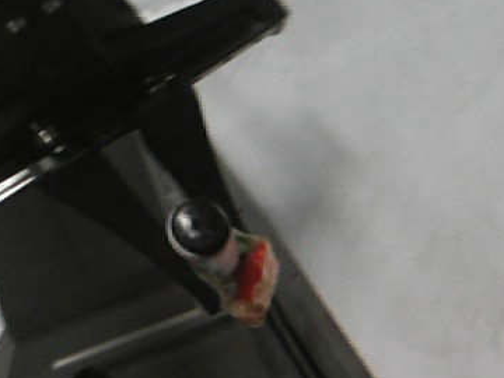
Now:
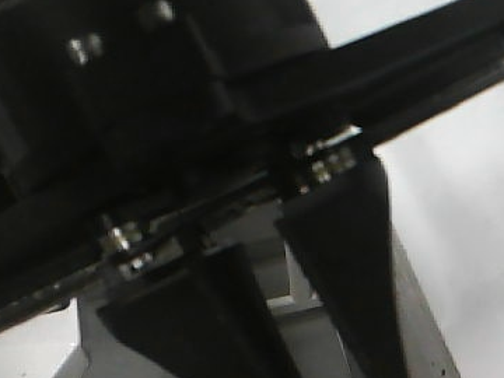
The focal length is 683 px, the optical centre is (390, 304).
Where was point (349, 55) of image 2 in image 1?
moved
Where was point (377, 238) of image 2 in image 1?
moved
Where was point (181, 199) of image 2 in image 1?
moved
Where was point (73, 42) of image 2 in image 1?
moved
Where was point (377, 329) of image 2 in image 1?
moved
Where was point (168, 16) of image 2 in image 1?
moved
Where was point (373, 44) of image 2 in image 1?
moved
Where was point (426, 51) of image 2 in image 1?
moved
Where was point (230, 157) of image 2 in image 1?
moved
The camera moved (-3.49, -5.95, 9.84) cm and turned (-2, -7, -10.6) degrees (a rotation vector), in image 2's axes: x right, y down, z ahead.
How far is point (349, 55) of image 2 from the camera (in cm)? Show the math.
Match in image 1: it moved, so can't triangulate
Depth ≈ 12.1 cm
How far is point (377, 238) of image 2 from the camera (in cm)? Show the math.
Match in image 1: it moved, so can't triangulate
Depth ≈ 13.5 cm
